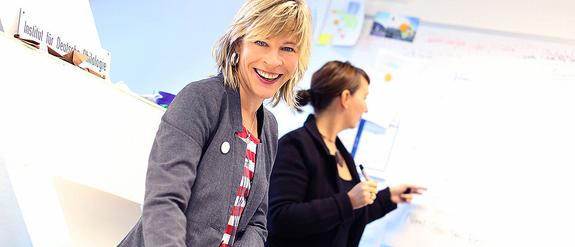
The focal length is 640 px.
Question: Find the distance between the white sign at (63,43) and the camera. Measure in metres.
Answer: 2.497 metres.

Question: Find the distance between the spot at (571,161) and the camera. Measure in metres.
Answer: 3.209 metres.

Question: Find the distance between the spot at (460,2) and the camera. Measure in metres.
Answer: 3.638 metres.

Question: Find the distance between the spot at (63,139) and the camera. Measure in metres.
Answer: 2.326 metres.

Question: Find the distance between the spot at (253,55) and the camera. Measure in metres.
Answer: 2.202 metres.

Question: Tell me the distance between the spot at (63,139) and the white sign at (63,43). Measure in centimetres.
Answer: 41.3 centimetres.

